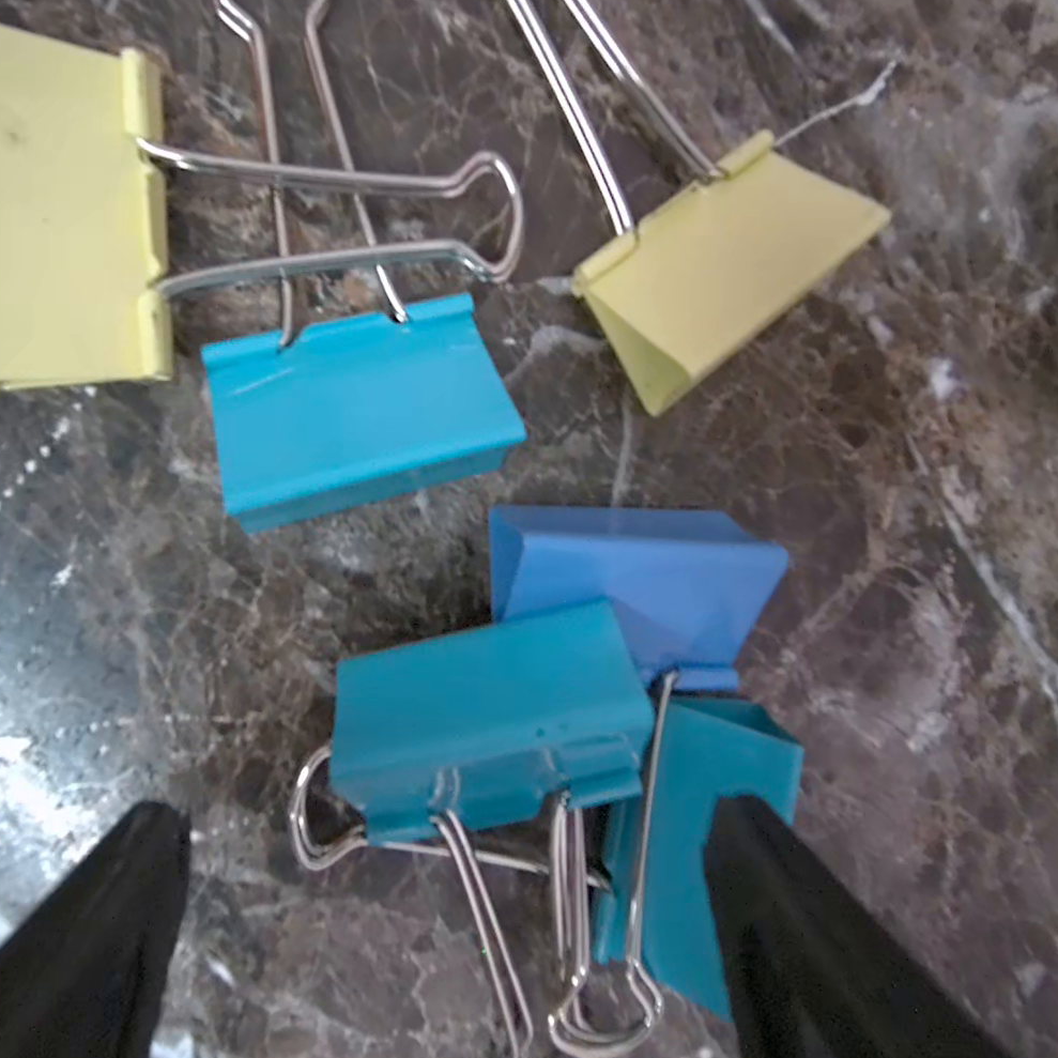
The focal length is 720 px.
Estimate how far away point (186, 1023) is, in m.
0.14
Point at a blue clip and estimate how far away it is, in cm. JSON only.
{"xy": [478, 719], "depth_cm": 11.4}
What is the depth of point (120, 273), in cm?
11.7
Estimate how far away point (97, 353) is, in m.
0.11
